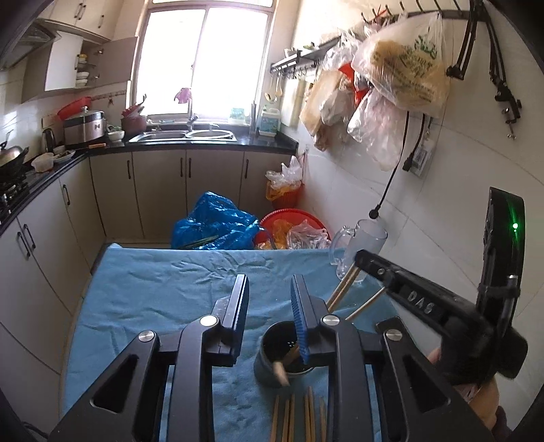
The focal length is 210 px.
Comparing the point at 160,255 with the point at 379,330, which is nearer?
the point at 379,330

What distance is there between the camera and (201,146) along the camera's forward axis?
115.4 centimetres

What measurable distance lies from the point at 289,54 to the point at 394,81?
1.008 meters

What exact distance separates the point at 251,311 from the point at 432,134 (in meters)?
0.646

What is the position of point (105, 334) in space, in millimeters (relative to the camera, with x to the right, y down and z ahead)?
(-296, 195, 249)

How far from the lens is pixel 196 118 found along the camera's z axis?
4.605ft

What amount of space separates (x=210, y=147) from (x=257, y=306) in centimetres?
106.6

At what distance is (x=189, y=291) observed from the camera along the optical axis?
1.275 ft

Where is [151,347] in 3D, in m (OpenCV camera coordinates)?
(-0.046, 0.046, 0.061)

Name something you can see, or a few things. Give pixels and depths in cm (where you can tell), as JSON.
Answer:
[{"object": "dark metal utensil holder", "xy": [284, 356]}, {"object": "blue cloth", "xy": [163, 295], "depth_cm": 36.2}]

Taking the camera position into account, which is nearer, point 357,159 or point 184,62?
point 357,159

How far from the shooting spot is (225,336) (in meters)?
0.078

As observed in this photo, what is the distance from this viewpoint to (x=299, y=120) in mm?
1271

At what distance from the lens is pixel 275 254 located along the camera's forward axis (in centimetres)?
53.6

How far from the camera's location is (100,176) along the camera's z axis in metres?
1.036

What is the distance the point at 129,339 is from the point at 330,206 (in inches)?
36.23

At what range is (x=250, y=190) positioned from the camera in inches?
55.45

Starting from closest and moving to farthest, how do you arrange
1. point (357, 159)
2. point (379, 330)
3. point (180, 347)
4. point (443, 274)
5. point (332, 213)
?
point (180, 347) < point (379, 330) < point (443, 274) < point (357, 159) < point (332, 213)
